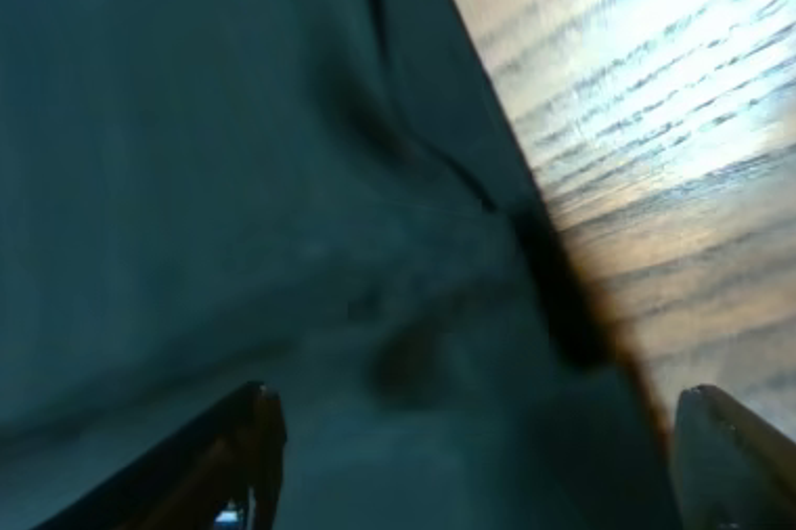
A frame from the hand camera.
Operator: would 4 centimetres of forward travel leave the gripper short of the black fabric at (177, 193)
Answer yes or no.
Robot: Yes
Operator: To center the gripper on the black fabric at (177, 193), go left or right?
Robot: Left
